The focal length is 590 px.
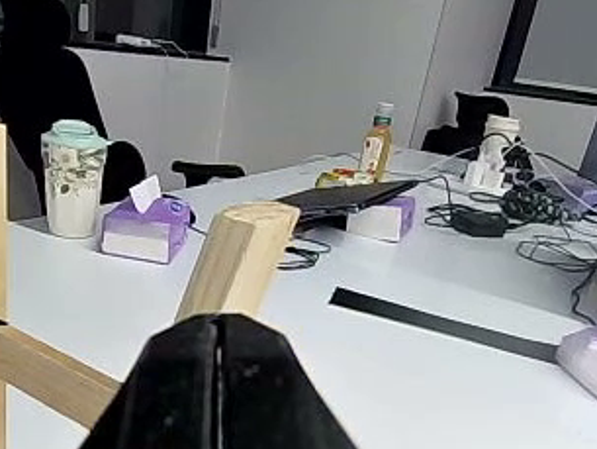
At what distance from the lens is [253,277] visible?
0.681 ft

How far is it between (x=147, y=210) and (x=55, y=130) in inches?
5.96

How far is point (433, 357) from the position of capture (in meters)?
0.617

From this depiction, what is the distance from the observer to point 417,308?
28.86 inches

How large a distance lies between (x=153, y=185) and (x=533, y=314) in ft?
1.696

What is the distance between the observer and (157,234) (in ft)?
2.426

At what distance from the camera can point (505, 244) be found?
3.561ft

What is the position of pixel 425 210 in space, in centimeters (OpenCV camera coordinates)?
(25.0, -2.4, 122.6)

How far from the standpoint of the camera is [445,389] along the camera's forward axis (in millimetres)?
558

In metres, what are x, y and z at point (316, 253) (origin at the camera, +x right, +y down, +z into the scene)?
(0.024, 0.044, 0.874)

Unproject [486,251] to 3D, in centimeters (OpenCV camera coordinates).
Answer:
(30.6, 4.8, 101.4)

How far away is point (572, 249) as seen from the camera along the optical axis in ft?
3.588

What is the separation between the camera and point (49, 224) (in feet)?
2.538

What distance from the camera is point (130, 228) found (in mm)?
740
